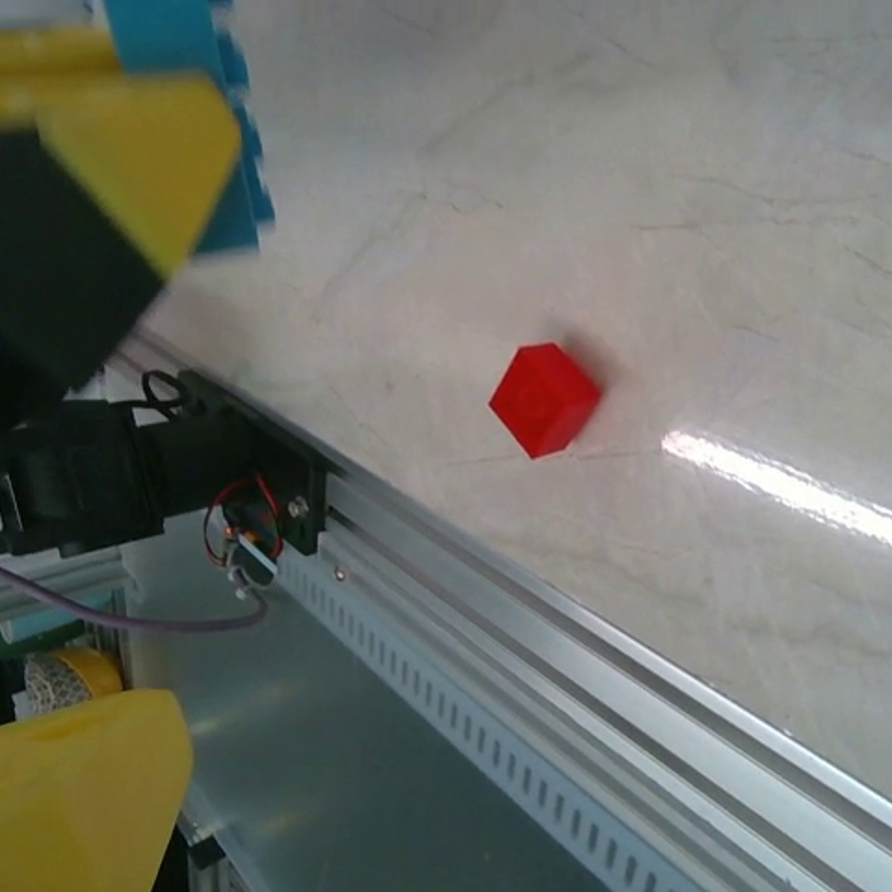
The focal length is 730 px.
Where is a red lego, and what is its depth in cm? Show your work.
Pixel: (547, 398)
Edge pixels: (510, 367), (577, 434)
Size in the image = sqrt((577 - 510)^2 + (434 - 367)^2) = 95 px
Real size ≈ 3.7 cm
Distance = focal length * real size / size in the image = 730 * 3.7 / 95 = 28.4 cm
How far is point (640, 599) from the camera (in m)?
0.290
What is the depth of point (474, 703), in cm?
38.3
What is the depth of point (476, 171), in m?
0.308
